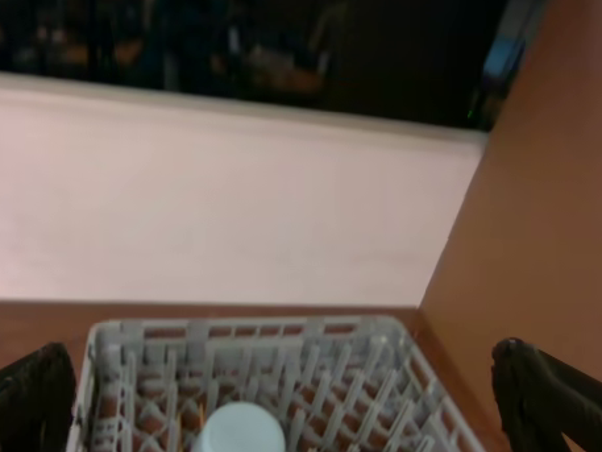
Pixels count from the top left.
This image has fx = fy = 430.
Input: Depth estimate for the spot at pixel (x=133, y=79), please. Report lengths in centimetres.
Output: Approximately 64cm.
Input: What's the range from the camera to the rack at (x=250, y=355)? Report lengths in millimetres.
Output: Approximately 662mm.
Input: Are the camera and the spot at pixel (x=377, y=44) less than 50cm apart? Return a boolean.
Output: False
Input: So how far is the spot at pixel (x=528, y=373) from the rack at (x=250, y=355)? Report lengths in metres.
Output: Approximately 0.62m.
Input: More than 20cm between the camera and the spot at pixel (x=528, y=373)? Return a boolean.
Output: False
